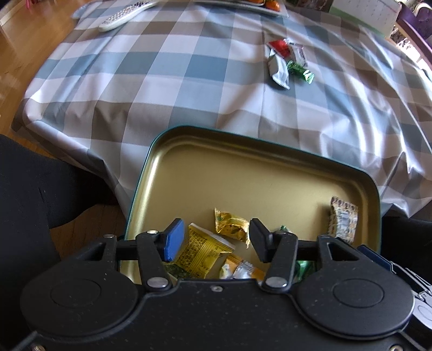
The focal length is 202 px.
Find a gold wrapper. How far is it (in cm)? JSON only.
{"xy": [229, 226], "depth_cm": 19.7}
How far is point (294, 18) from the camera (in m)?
0.396
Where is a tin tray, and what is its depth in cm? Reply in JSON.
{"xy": [270, 172], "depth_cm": 23.9}
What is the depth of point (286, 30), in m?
0.364
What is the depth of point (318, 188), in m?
0.241
